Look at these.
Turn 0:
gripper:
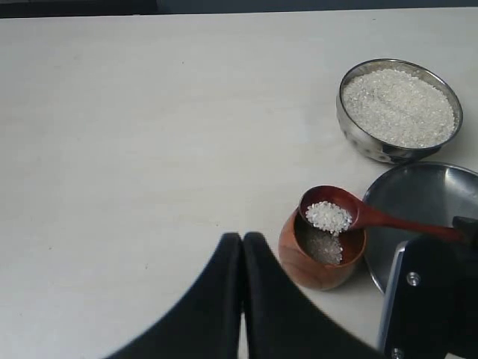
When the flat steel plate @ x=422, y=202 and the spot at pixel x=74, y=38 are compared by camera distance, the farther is the spot at pixel x=74, y=38.
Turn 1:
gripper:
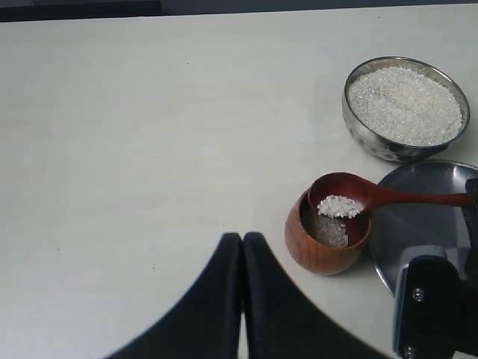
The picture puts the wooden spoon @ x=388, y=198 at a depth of 0.32 m.
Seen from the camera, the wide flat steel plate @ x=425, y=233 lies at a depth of 0.40 m.
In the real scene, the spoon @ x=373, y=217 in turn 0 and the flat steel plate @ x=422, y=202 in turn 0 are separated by 0.13 m, point to point.
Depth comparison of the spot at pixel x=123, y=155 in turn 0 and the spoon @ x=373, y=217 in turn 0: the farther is the spot at pixel x=123, y=155 in turn 0.
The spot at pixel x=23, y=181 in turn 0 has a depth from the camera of 0.42 m.
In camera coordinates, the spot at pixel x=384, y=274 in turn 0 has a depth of 0.37 m.
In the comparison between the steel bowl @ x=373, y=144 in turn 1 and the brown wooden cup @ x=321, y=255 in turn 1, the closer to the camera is the brown wooden cup.
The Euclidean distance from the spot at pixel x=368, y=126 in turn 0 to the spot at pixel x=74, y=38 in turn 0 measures 0.44 m.
